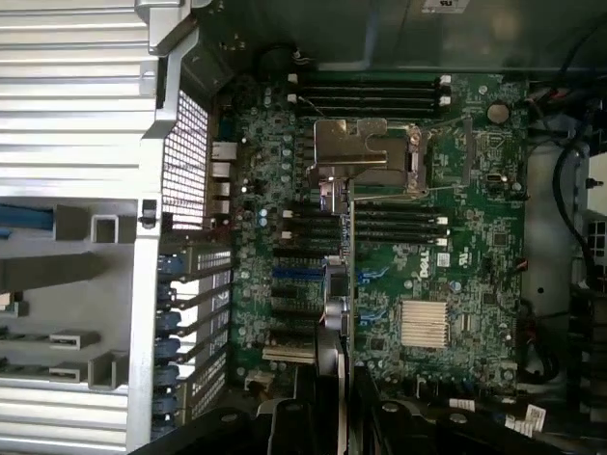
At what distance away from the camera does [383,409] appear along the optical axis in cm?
9.7

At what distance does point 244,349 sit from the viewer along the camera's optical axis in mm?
387

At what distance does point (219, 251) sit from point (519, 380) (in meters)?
0.31

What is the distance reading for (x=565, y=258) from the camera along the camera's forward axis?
356mm

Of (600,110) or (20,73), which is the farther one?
(20,73)

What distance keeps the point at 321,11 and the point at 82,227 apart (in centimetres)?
33.8

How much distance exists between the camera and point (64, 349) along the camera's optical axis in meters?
0.42

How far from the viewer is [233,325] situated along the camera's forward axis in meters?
0.39

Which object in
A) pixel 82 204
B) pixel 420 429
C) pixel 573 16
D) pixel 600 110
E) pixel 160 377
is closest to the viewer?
pixel 420 429

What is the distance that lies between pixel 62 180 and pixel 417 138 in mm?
399

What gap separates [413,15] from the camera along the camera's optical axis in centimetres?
28.6

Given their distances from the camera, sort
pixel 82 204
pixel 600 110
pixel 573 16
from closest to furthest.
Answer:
pixel 573 16, pixel 600 110, pixel 82 204

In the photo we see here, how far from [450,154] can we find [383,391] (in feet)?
0.80

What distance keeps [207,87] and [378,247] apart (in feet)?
0.71

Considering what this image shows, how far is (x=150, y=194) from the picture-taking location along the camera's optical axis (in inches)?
9.63

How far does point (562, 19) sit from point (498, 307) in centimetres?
24.3

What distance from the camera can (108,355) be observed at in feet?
1.32

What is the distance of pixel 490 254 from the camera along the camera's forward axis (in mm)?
364

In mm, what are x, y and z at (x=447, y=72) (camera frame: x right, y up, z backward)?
(142, 153, -374)

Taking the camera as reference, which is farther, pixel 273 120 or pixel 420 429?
pixel 273 120

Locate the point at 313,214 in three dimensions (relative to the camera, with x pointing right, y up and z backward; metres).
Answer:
(0.010, 0.013, -0.380)

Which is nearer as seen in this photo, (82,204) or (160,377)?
(160,377)

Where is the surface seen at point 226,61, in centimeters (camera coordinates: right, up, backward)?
(-6.6, 14.2, -32.4)
